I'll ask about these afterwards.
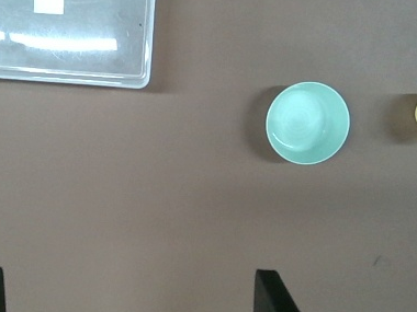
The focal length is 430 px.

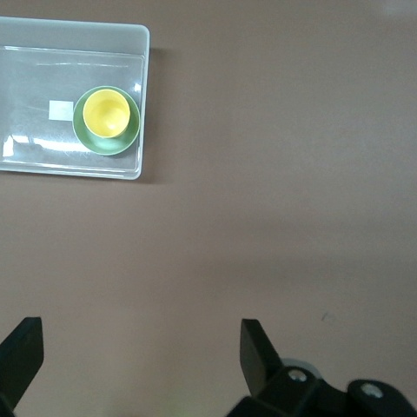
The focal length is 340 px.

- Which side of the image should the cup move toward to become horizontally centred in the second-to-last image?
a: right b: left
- b
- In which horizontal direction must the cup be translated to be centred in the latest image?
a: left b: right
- b
